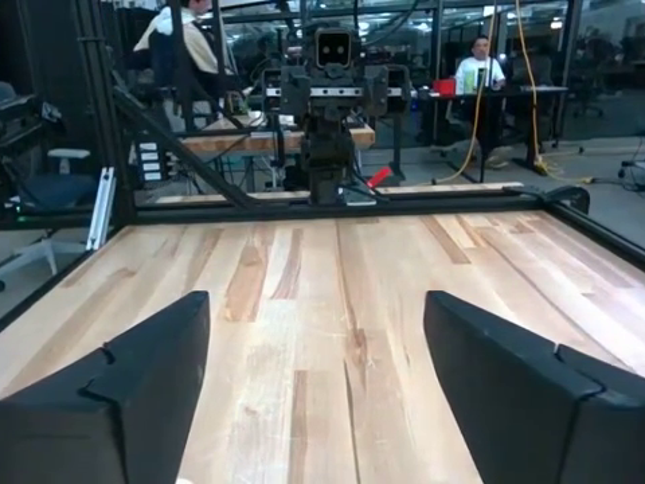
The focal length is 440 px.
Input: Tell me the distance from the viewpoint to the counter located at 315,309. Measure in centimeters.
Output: 47.8 cm.
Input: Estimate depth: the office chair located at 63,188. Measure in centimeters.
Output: 80.1 cm.
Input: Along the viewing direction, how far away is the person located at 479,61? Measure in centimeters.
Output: 400.8 cm.
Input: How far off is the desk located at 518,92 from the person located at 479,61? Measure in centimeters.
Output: 44.0 cm.
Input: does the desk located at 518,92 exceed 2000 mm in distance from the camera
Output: Yes.
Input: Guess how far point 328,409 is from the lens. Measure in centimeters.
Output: 33.9 cm.
